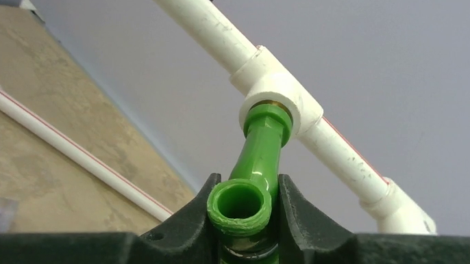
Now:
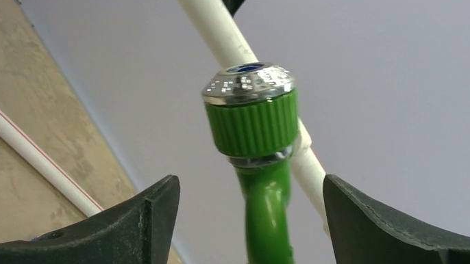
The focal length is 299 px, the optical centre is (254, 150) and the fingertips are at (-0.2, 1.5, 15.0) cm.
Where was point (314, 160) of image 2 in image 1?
[331, 132]
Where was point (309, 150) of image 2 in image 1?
[322, 121]
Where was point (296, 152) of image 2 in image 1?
[305, 128]
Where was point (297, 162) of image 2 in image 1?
[309, 137]
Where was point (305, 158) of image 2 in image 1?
[319, 131]
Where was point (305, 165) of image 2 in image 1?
[319, 139]
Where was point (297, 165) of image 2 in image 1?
[310, 141]
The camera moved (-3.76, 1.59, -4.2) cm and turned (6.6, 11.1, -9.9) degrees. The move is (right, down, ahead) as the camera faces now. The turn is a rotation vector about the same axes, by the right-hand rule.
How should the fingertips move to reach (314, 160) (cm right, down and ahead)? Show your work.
Match in image 1: (331, 132)
Lens distortion: small
Corrected for the turn = (331, 132) rotated by (-6.6, -11.1, 9.9) degrees = (271, 175)
Parallax in x = 271 - 314 = -43 px
Pixels from centre = 271 - 254 = 17 px
Depth = (focal length * move right - pixels from centre * move ahead) / parallax = (299 * (-3.76) - 17 * (-4.2)) / (-43) = (-1124.24 - (-71.4)) / (-43) = -1052.84 / (-43) = 24.5 cm
Right of the camera = (x - centre x) * depth / focal length = (314 - 254) * 24.5 / 299 = 4.9 cm
Down from the camera = (y - centre y) * depth / focal length = (160 - 150) * 24.5 / 299 = 0.8 cm
From the fingertips = (right, down, depth) - fingertips = (4.9, 0.8, 24.5) - (-0.2, 1.5, 15.0) = (5.1, -0.7, 9.5) cm
Between the fingers? no
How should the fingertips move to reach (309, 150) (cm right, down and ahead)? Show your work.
Match in image 1: (322, 121)
Lens distortion: small
Corrected for the turn = (322, 121) rotated by (-6.6, -11.1, 9.9) degrees = (264, 163)
Parallax in x = 264 - 309 = -45 px
Pixels from centre = 264 - 254 = 10 px
Depth = (focal length * move right - pixels from centre * move ahead) / parallax = (299 * (-3.76) - 10 * (-4.2)) / (-45) = (-1124.24 - (-42)) / (-45) = -1082.24 / (-45) = 24.0 cm
Right of the camera = (x - centre x) * depth / focal length = (309 - 254) * 24.0 / 299 = 4.4 cm
Down from the camera = (y - centre y) * depth / focal length = (150 - 150) * 24.0 / 299 = 0.0 cm
From the fingertips = (right, down, depth) - fingertips = (4.4, 0.0, 24.0) - (-0.2, 1.5, 15.0) = (4.6, -1.5, 9.0) cm
Between the fingers? no
